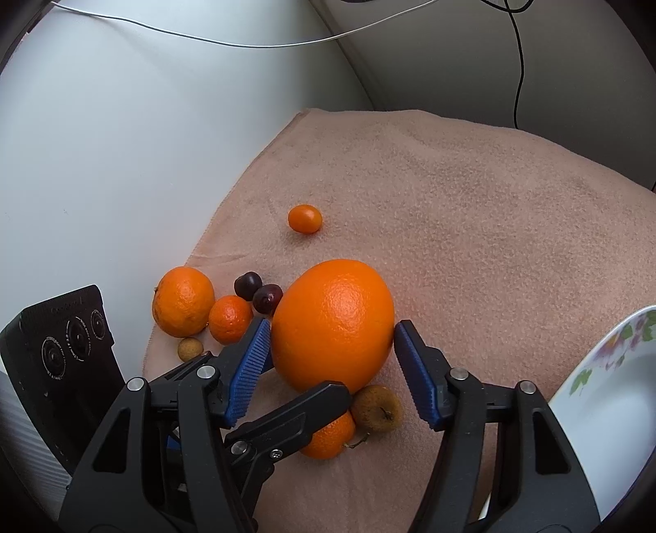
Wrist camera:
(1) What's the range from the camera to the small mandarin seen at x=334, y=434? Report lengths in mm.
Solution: The depth is 103 mm.
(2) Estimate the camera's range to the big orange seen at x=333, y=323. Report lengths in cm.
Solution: The camera is 10.4 cm from the big orange seen at x=333, y=323.
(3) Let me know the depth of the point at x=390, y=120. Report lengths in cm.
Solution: I'd estimate 21.1 cm.
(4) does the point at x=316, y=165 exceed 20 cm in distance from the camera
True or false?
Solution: True.
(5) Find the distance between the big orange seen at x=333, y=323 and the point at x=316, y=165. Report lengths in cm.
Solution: Somewhere around 17.9 cm.
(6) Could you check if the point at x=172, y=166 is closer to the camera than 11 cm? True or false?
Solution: False.
